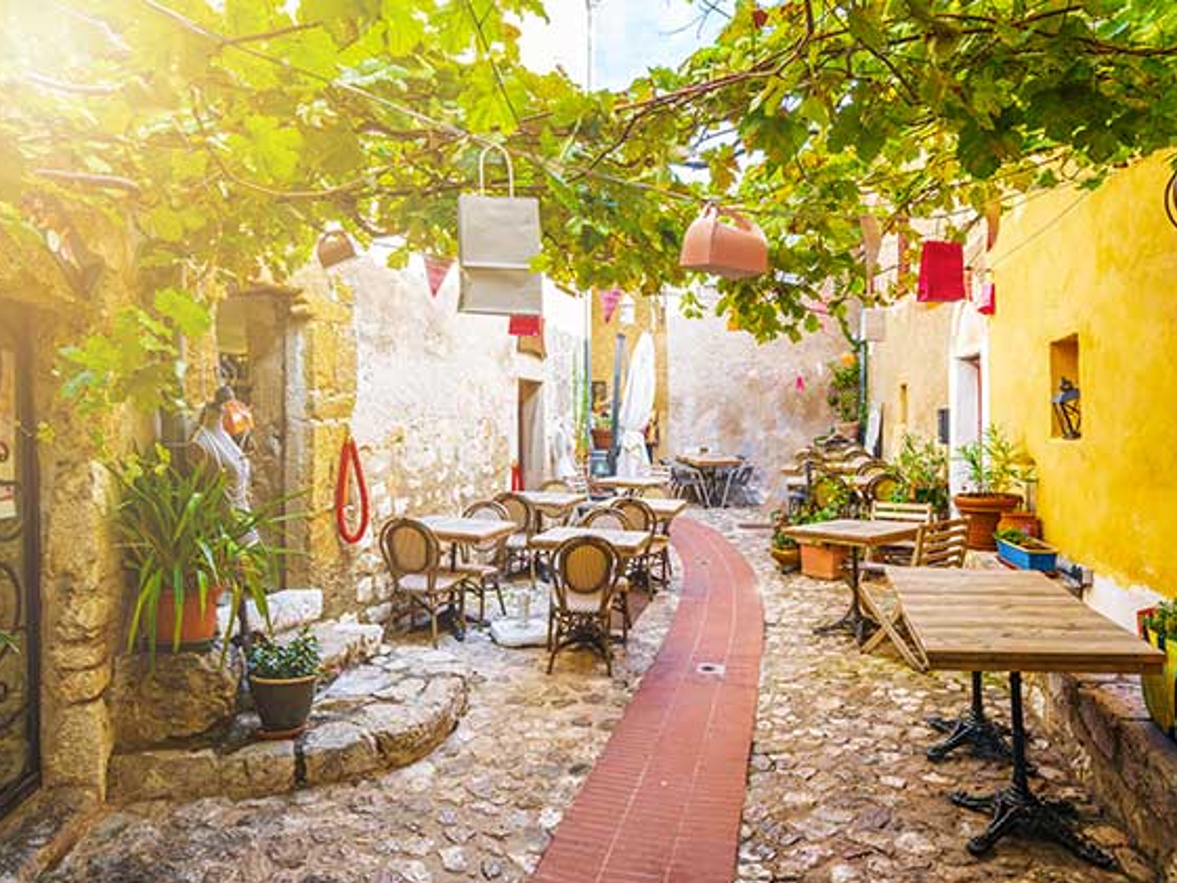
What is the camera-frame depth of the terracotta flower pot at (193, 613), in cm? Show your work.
Edges: (155, 618), (218, 618)
True size parallel to the image plane ≈ 28.6 cm
Size in pixels = 218 − 155 = 63 px
Focal length ≈ 820 px
Distance from the camera = focal length × true size ÷ size in pixels = 820 × 28.6 ÷ 63 = 372.3 cm
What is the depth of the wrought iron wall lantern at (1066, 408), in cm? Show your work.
Edges: (1064, 376), (1068, 439)
True size parallel to the image plane ≈ 39.0 cm
Size in pixels = √((1068 − 1064)² + (439 − 376)²) = 63 px
Distance from the camera = focal length × true size ÷ size in pixels = 820 × 39.0 ÷ 63 = 507.6 cm
